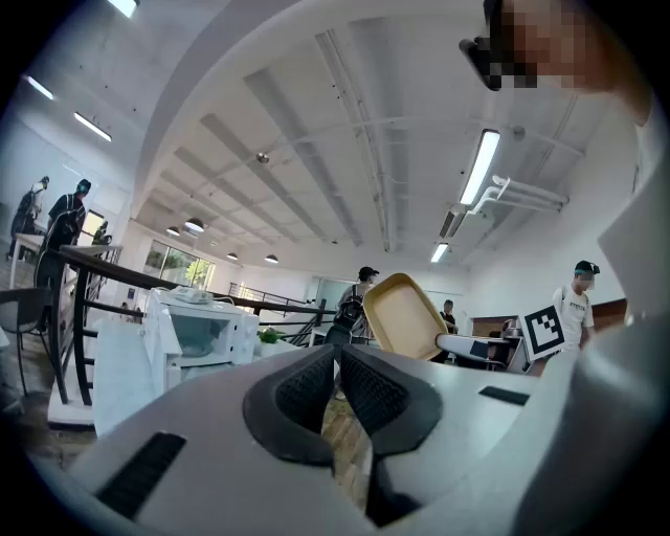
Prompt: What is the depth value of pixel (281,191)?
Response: Approximately 3.75 m

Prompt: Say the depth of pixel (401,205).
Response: Approximately 3.33 m

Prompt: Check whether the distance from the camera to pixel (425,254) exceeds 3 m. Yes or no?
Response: Yes

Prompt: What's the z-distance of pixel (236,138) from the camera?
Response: Approximately 2.28 m

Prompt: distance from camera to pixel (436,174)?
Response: Approximately 2.28 m

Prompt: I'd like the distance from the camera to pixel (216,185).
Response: Approximately 3.35 m

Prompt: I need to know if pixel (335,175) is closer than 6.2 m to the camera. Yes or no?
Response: Yes

